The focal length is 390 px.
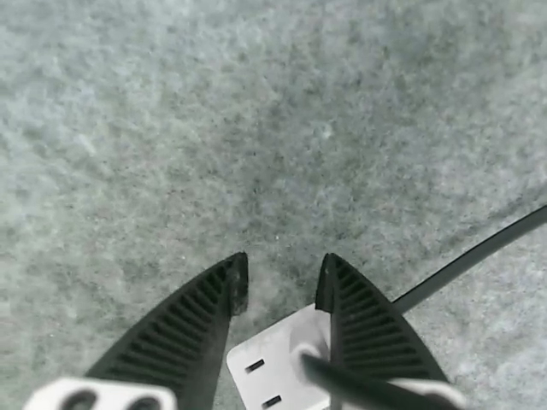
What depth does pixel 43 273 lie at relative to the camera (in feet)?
0.450

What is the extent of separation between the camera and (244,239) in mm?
138

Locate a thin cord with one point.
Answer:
[479, 251]

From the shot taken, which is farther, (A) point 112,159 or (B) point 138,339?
(A) point 112,159

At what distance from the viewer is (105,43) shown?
0.386 feet

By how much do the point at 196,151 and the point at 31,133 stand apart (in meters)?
0.052

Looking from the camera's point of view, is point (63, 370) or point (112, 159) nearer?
point (112, 159)

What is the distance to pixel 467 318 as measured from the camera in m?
0.153

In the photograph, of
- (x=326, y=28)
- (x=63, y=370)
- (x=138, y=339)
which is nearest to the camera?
(x=138, y=339)

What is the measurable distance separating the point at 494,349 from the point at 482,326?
1.3 centimetres

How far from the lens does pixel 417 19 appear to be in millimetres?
120

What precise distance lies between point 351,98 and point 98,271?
0.345 feet

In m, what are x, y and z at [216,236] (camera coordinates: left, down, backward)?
(0.019, 0.013, -0.137)

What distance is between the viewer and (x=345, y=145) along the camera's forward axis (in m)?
0.130

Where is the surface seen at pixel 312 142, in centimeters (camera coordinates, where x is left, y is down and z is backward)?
(-1.4, -2.0, -12.9)

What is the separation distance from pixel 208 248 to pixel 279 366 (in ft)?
0.164

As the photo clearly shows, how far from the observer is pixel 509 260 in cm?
14.7

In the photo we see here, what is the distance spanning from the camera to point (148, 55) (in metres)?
0.119
